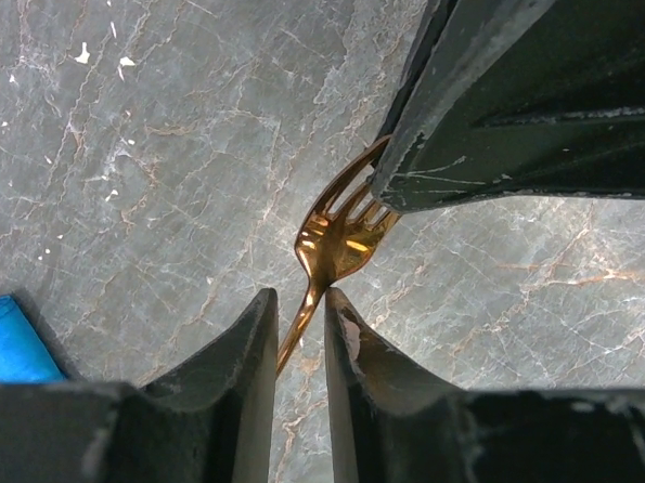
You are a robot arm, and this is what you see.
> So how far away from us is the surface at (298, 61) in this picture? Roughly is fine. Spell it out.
Twenty-four centimetres
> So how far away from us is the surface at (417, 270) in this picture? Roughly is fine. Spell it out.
Twenty-six centimetres
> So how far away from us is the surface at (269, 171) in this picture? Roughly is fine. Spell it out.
Twenty-five centimetres
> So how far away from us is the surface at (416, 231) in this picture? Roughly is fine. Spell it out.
Twenty-five centimetres
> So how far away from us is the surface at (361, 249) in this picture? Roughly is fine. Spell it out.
Fourteen centimetres
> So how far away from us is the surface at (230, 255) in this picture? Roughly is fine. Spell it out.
Twenty-seven centimetres
